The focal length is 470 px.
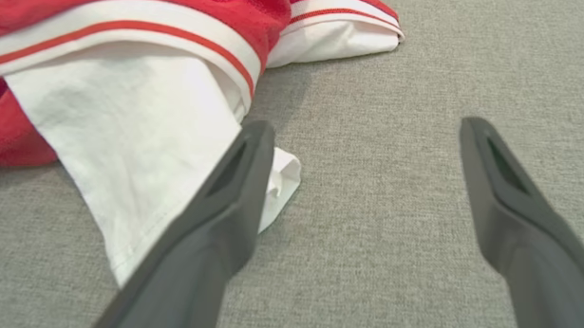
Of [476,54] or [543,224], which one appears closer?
[543,224]

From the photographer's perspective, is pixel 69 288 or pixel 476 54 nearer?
pixel 69 288

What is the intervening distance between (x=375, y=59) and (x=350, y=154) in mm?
76

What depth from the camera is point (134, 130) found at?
0.191 m

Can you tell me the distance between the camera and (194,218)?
0.280 ft

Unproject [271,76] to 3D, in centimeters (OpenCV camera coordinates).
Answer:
(-1.2, -5.0, 26.4)

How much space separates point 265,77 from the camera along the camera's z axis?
265 millimetres

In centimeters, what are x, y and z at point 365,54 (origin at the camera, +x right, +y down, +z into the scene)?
(4.4, -6.5, 27.1)

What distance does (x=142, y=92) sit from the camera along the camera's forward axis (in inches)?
7.47

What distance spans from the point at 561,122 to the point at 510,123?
0.026 meters

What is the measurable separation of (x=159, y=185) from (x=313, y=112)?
0.305ft

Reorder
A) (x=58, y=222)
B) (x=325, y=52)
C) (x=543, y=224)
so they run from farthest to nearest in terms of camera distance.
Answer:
1. (x=325, y=52)
2. (x=58, y=222)
3. (x=543, y=224)

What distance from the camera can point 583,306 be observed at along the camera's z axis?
6.4 centimetres

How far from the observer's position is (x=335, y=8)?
254 millimetres

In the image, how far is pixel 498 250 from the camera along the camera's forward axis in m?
0.084

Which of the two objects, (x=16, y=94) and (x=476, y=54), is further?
(x=476, y=54)

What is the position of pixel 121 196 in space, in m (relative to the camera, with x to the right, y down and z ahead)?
(-0.066, 0.012, 0.196)

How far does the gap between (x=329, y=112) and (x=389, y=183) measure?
53mm

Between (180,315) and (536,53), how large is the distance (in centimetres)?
26.5

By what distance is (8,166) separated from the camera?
9.48 inches

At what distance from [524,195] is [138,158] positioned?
14.6cm

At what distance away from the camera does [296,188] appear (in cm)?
21.3

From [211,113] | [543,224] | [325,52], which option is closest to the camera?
[543,224]
